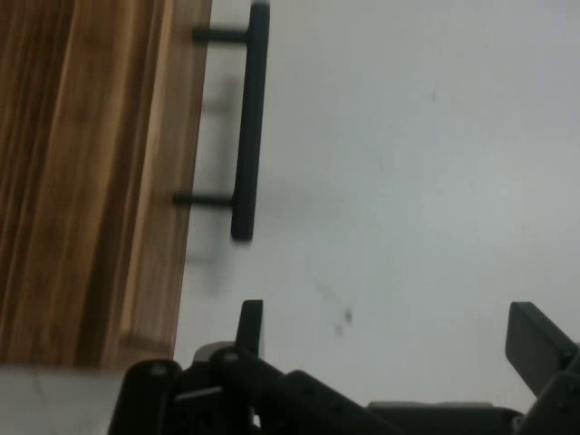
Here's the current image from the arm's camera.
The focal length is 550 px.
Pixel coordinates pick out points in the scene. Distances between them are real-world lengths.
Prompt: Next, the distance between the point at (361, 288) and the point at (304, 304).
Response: ~45 millimetres

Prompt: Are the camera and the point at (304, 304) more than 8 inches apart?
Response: yes

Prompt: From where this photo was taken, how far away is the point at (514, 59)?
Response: Maybe 468 millimetres.

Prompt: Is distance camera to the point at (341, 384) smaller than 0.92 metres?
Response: yes

